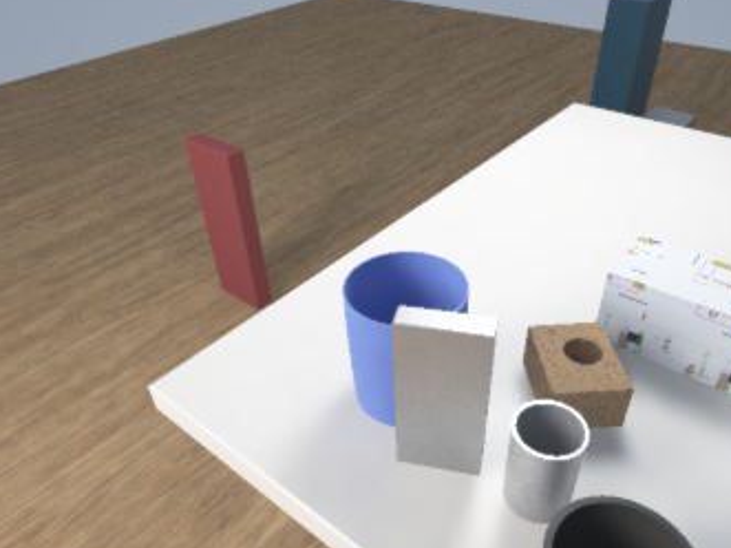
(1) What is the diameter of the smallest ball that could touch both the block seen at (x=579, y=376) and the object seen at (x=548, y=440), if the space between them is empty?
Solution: 3 centimetres.
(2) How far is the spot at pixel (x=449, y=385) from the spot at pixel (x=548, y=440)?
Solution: 9 centimetres.
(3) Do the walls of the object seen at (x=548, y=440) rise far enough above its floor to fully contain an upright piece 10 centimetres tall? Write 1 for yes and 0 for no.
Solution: 0
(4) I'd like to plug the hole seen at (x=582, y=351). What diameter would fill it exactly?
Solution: 3 centimetres.
